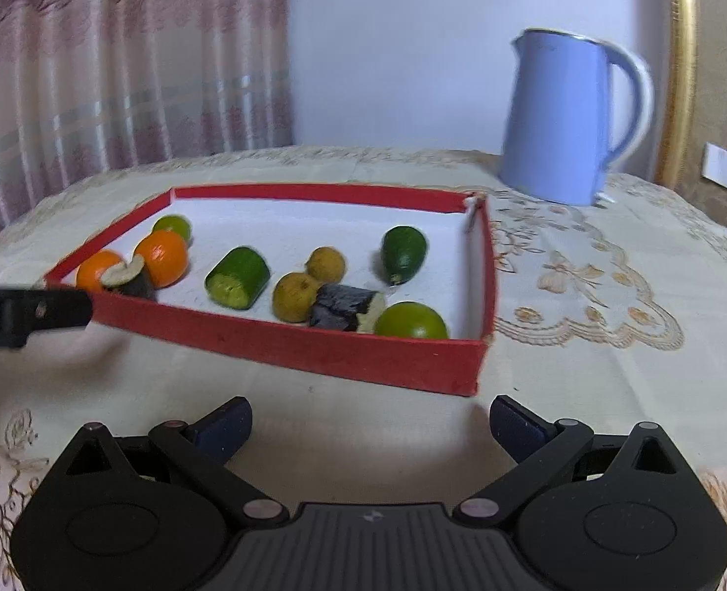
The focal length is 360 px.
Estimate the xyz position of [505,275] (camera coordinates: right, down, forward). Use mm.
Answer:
(103, -15, 255)

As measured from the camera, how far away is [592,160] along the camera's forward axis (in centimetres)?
37.5

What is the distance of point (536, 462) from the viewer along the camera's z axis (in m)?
0.066

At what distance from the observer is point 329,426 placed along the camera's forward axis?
0.153 meters

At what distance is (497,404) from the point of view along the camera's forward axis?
0.121m

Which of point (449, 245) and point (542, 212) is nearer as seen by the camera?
point (449, 245)

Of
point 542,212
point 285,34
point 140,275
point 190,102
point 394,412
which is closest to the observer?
point 394,412

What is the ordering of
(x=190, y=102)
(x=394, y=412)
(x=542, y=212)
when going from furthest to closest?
(x=190, y=102) > (x=542, y=212) > (x=394, y=412)

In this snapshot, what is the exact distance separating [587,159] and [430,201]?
0.251 m

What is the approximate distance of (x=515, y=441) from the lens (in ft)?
0.337

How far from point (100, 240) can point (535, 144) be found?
1.585 ft

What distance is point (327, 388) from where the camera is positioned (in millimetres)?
171

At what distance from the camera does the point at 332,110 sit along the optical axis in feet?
3.856

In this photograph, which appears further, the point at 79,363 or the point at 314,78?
the point at 314,78

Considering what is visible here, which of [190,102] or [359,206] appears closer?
[359,206]

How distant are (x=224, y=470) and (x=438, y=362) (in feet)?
0.350

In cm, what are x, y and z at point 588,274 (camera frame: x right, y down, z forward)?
(18.2, -1.9, 26.0)

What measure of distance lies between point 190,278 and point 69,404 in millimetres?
129

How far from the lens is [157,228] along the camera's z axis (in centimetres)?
26.8

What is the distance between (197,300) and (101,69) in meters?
0.933

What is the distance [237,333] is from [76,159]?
97.4 centimetres

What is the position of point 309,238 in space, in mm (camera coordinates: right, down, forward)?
(-44, -46, 299)

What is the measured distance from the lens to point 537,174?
0.410m
